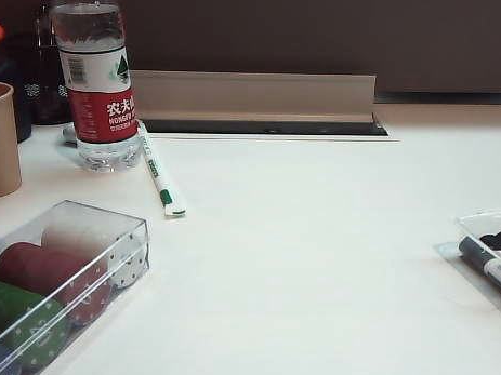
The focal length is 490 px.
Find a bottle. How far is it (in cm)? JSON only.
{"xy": [86, 13], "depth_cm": 45.0}
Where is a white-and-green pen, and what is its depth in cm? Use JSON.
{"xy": [174, 208], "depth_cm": 45.4}
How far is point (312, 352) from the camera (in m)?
0.31
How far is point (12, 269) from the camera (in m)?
0.32
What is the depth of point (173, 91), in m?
0.69
